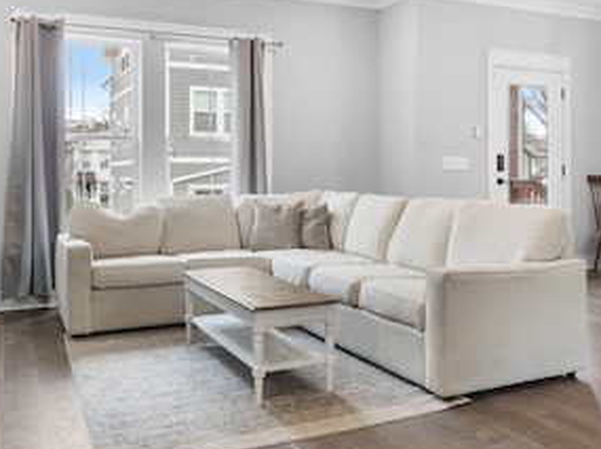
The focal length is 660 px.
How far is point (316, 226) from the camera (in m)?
5.125
